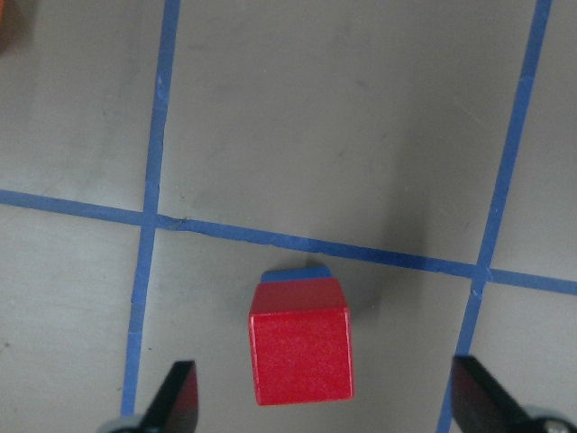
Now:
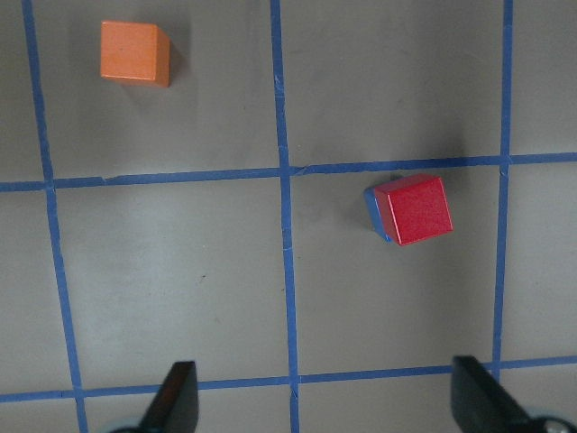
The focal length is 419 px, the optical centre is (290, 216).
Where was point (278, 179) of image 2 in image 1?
[137, 228]
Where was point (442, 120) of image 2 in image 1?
[398, 195]
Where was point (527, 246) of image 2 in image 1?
hidden
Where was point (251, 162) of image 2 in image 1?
[100, 196]
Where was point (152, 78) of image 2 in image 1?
out of view
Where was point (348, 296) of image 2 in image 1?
[212, 418]
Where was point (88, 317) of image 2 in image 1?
out of view
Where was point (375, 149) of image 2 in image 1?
[290, 216]
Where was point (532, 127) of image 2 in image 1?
[532, 235]
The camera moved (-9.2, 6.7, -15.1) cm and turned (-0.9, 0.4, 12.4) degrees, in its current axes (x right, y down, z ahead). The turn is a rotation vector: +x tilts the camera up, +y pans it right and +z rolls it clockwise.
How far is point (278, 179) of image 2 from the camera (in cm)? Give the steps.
Same point in image 1: (137, 228)
Lens distortion: small
With the camera's turn undone = (137, 228) rotated by (0.9, -0.4, -12.4) degrees = (139, 254)
Shift in x = 139 - 278 = -139 px
Pixels from centre = 139 - 290 = -151 px
Depth = (focal length * move right - pixels from centre * move ahead) / shift = (419 * (-9.2) - (-151) * (-15.1)) / (-139) = (-3854.8 - 2280.1) / (-139) = -6134.9 / (-139) = 44.1 cm
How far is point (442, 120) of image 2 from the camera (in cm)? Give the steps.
Same point in image 1: (398, 195)
Lens distortion: small
With the camera's turn undone = (398, 195) rotated by (0.9, -0.4, -12.4) degrees = (387, 166)
Shift in x = 387 - 442 = -55 px
Pixels from centre = 387 - 290 = 97 px
Depth = (focal length * move right - pixels from centre * move ahead) / shift = (419 * (-9.2) - 97 * (-15.1)) / (-55) = (-3854.8 - (-1464.7)) / (-55) = -2390.1 / (-55) = 43.5 cm
